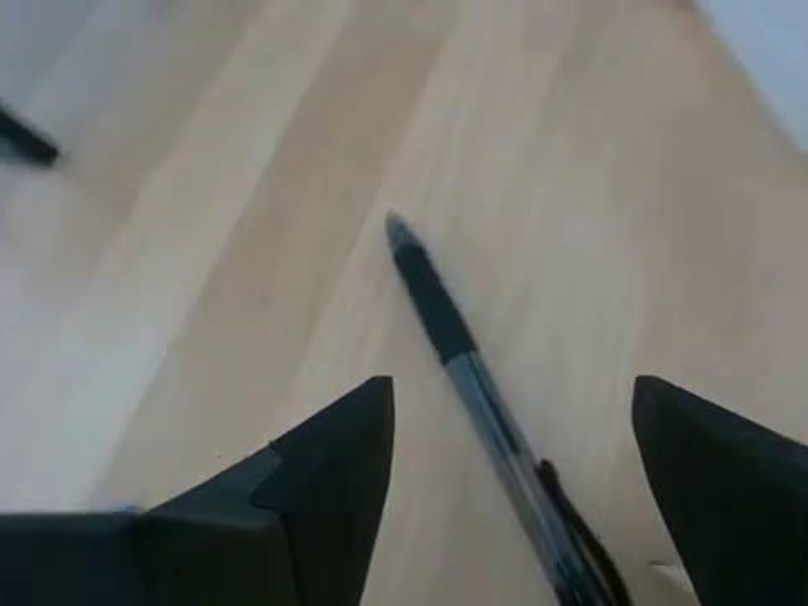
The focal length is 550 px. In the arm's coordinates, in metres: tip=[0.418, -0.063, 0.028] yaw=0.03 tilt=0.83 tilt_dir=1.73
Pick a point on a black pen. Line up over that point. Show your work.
Black pen: pixel (472, 379)
Going straight down, the gripper lands at: (526, 441)
Gap right in the picture ≈ -0.013 m
Gap up in the picture ≈ 0.016 m
Picture right, in the arm's axes = (cos(yaw), sin(yaw)) = (cos(0.03), sin(0.03)) = (1.000, 0.030)
Picture up, in the arm's axes = (-sin(yaw), cos(yaw)) = (-0.030, 1.000)
Move = gap right · picture right + gap up · picture up = -0.013 · (1.000, 0.030) + 0.016 · (-0.030, 1.000) = (-0.013, 0.016) m
Goal = tip + move = (0.418, -0.063) + (-0.013, 0.016) = (0.405, -0.047) m
Length of the move = √((-0.013)² + 0.016²) = 0.021 m
Lined up already (within 0.02 m)? 0.021 ≥ 0.02, so no
